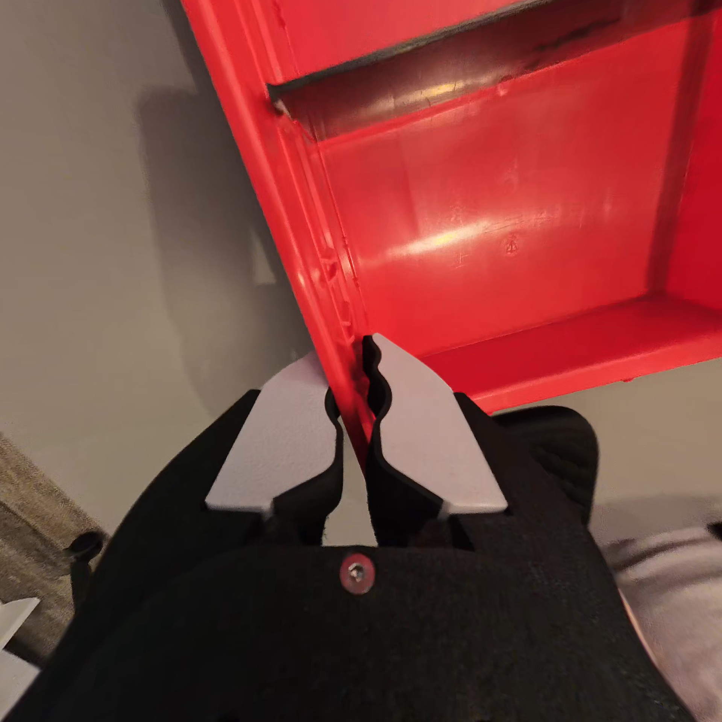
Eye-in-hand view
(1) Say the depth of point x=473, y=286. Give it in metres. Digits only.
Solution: 0.187
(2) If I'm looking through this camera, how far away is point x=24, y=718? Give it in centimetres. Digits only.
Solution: 3.8
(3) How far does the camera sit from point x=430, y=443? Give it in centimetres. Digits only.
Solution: 7.7
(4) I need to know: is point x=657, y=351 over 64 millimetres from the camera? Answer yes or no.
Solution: yes
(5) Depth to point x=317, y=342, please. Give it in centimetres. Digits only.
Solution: 9.3
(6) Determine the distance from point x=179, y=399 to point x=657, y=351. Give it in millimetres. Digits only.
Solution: 293
